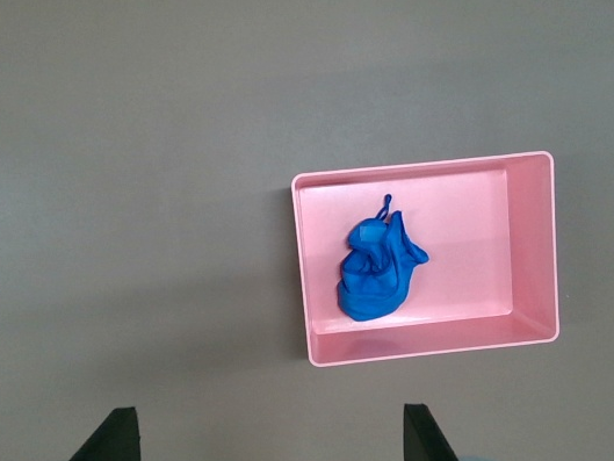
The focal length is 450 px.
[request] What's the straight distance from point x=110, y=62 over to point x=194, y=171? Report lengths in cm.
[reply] That's roughly 18.4 cm.
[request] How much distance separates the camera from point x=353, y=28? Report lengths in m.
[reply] The camera is 0.620 m from point x=353, y=28.
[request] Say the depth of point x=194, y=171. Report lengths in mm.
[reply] 629 mm, roughly.
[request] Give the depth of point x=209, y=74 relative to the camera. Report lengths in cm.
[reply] Point x=209, y=74 sits about 61.9 cm away.
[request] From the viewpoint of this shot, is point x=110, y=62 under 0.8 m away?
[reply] Yep
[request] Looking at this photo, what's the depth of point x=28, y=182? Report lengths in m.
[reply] Somewhere near 0.623 m.
